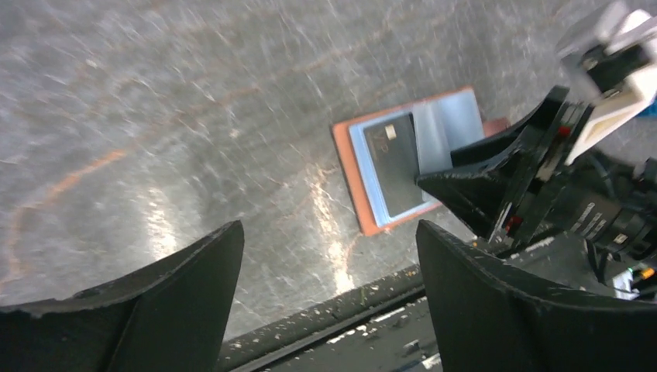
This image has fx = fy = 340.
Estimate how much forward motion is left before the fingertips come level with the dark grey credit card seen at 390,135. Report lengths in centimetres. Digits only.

15.4

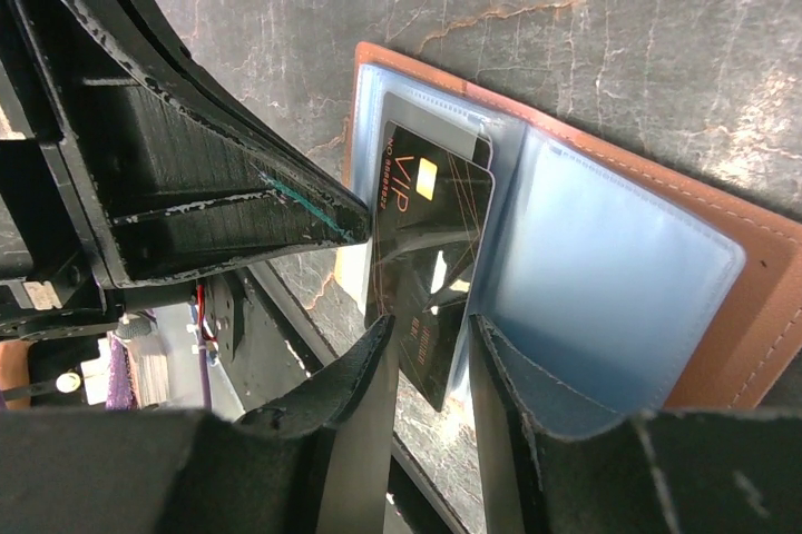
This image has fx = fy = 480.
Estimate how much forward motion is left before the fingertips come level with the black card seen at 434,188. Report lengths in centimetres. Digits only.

2.9

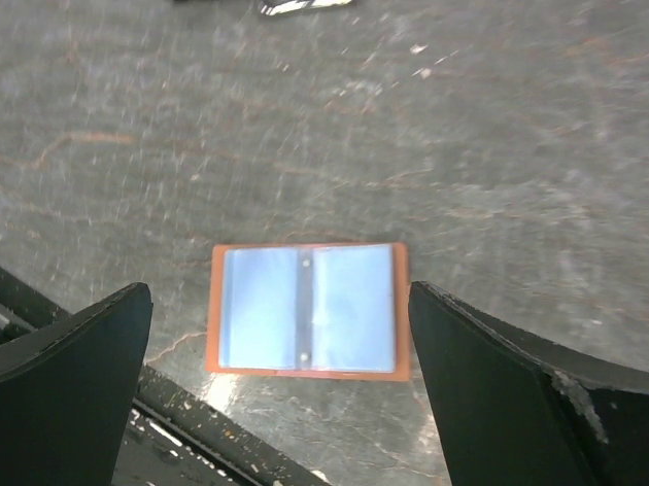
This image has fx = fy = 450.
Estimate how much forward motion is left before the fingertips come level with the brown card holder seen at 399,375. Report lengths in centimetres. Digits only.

4.8

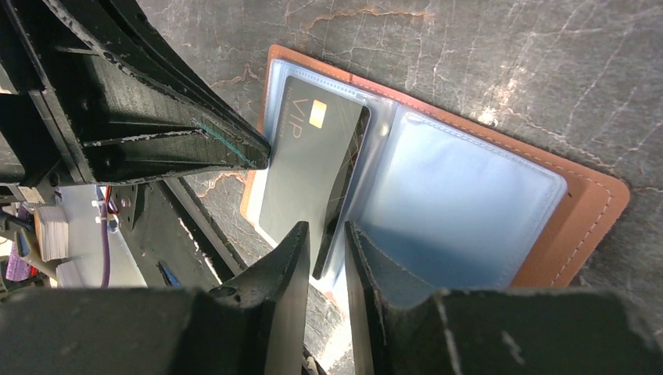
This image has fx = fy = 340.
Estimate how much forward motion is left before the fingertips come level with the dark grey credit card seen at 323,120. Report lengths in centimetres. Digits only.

3.8

